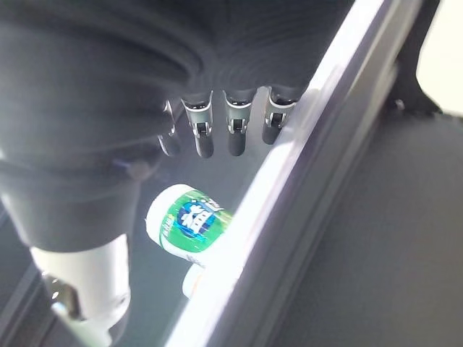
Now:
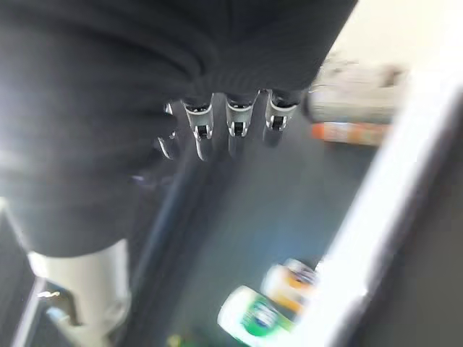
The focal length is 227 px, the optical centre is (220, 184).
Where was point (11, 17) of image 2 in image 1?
on the gripper
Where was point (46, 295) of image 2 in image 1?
on the gripper
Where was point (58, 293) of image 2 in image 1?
on the gripper
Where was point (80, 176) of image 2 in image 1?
on the gripper
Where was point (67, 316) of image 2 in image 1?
on the gripper
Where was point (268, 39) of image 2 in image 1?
on the gripper
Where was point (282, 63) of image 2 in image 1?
on the gripper
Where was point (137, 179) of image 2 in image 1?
on the gripper
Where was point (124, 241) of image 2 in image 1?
on the gripper
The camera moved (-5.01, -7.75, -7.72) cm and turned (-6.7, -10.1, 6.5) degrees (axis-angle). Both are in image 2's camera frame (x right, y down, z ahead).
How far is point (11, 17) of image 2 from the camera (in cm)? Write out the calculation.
In image 1: it moves with the camera, so can't triangulate
Depth ≈ 3.8 cm
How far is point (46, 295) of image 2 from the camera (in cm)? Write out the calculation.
In image 1: it moves with the camera, so can't triangulate
Depth ≈ 6.9 cm
